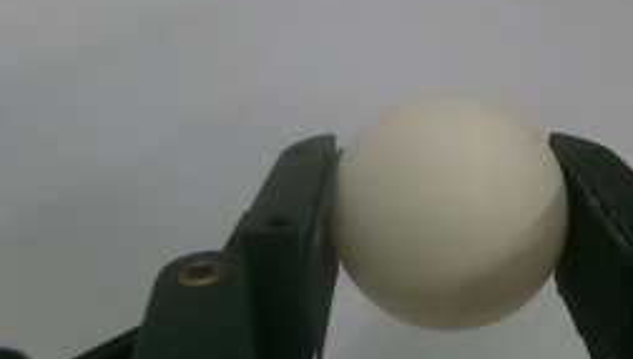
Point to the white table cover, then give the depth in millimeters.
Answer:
(169, 8), 236 millimeters

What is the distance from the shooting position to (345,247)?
0.087 metres

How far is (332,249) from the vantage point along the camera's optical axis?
9.2cm

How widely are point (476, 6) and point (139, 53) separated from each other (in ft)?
0.551

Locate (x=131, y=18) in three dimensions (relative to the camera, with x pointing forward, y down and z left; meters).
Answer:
(0.230, -0.066, 0.074)

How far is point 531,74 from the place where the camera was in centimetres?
26.0

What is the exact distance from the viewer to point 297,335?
3.03 inches

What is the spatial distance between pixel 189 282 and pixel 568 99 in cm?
24.0

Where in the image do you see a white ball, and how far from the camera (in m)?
(448, 209), 0.065 m

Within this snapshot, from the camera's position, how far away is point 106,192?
19.3 centimetres

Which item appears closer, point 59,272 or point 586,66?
point 59,272

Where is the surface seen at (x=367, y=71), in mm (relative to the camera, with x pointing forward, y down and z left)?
(241, -48, -23)

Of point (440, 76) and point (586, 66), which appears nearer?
point (440, 76)

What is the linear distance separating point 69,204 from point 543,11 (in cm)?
24.9

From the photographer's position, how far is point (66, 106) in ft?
0.675

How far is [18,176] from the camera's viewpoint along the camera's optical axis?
0.191 m

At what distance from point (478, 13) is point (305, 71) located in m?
0.106

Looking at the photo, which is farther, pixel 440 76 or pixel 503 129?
pixel 440 76

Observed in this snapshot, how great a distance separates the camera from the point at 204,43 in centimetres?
23.0
